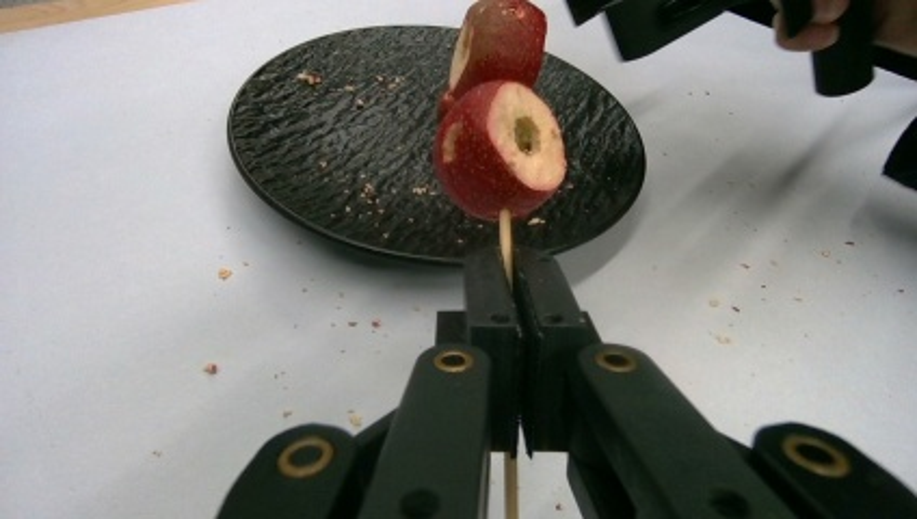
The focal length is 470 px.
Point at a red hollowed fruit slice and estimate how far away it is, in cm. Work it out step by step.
Position in the image: (498, 152)
Edges: (453, 200), (546, 106)
Apparent span = √((546 - 453)² + (200 - 106)²) = 132 px
Real span ≈ 2.5 cm
Distance = focal length · real span / apparent span = 470 · 2.5 / 132 = 8.9 cm
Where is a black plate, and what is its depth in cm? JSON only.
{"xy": [329, 137], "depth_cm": 23.4}
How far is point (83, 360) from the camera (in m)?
0.156
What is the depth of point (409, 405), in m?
0.062
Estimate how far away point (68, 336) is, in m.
0.162
